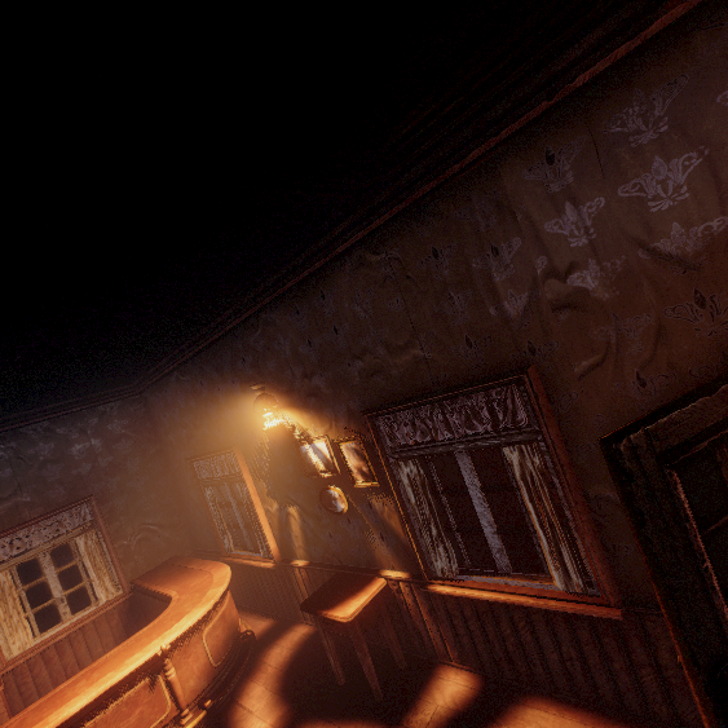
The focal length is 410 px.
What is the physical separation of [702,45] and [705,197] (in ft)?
2.10

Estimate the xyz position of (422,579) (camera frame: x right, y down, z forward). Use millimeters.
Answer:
(525, 1949, 3724)

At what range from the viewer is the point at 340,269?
3523 millimetres

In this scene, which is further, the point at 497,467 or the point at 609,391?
the point at 497,467

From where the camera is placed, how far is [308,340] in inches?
158

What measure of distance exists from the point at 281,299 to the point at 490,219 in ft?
7.36

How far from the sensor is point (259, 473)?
206 inches

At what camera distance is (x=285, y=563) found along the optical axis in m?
5.27

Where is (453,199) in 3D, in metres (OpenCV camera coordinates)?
(0.59, -1.09, 2.73)

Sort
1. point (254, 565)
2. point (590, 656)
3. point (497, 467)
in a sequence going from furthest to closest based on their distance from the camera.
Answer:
point (497, 467) → point (254, 565) → point (590, 656)

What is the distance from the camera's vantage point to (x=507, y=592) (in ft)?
10.1

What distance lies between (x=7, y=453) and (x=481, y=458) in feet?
27.4

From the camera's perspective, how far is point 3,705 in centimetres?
477

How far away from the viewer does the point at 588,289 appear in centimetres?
234

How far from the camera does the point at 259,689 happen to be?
14.4ft

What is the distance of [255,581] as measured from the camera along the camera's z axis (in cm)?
596

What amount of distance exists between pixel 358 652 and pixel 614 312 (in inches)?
137

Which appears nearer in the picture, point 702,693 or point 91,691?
point 702,693

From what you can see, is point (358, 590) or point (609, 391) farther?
point (358, 590)

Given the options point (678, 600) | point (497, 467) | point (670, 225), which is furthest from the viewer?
point (497, 467)

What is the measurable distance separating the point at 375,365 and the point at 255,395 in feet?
6.38

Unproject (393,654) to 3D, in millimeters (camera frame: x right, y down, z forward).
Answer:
(285, 2788, 3953)

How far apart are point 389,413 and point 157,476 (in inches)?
215
